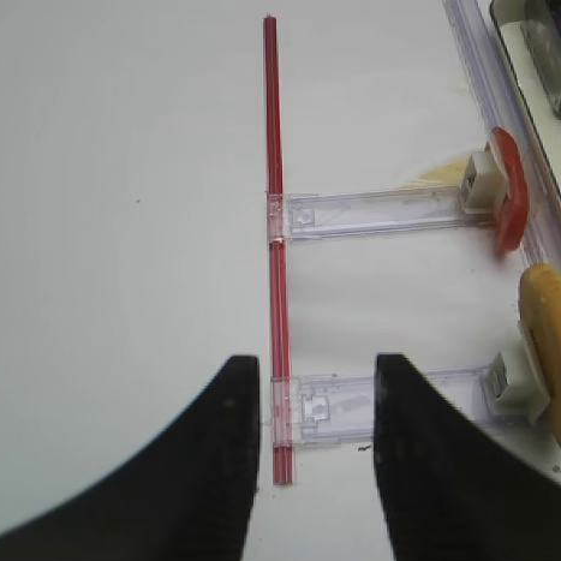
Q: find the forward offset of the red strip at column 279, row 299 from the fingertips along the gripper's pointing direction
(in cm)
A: 23.5 centimetres
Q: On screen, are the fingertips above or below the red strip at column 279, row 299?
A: below
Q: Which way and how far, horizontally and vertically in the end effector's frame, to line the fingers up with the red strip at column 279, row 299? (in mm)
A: left 20 millimetres / down 89 millimetres
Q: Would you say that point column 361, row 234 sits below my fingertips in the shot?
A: no
